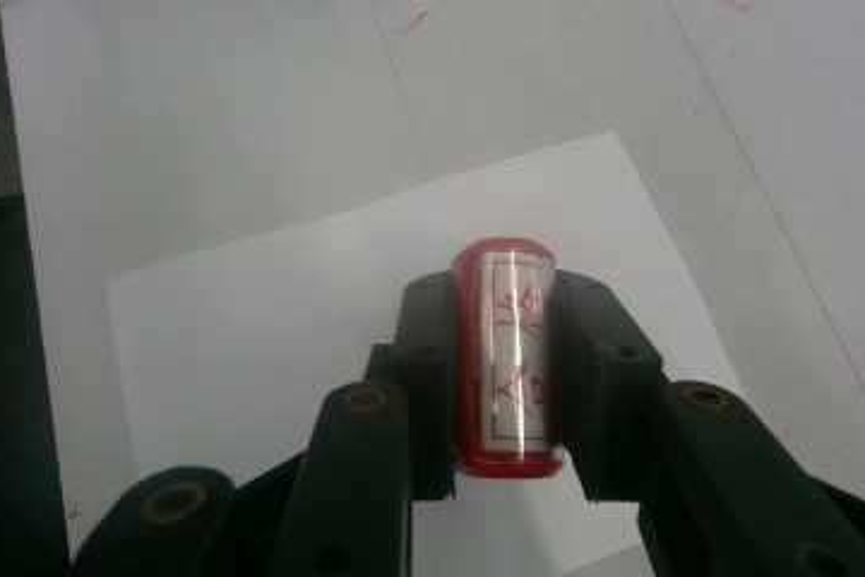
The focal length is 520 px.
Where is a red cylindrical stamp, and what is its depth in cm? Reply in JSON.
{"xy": [503, 268], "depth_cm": 9.3}
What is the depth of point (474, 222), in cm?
14.3
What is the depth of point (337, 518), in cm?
5.1
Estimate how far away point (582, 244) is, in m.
0.143
